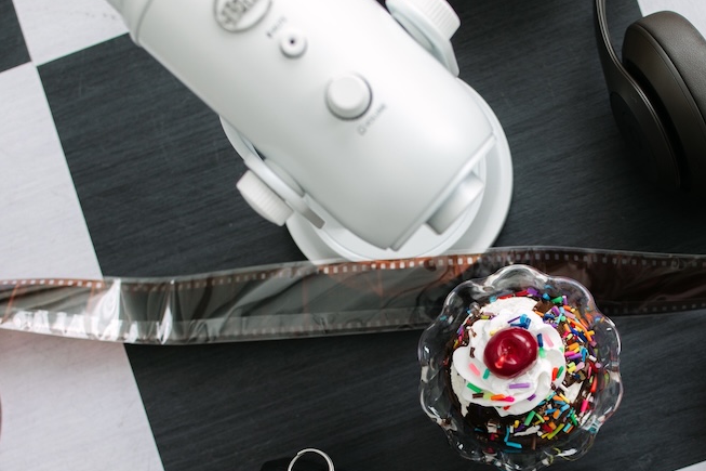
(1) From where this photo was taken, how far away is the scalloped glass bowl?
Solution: 53 centimetres.
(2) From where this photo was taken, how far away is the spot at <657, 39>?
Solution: 53 centimetres.
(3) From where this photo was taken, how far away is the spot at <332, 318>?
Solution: 58 centimetres.
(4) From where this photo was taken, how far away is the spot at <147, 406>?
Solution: 58 centimetres.
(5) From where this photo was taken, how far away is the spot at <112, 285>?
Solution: 58 centimetres.
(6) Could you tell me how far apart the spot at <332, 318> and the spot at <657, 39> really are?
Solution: 21 centimetres.
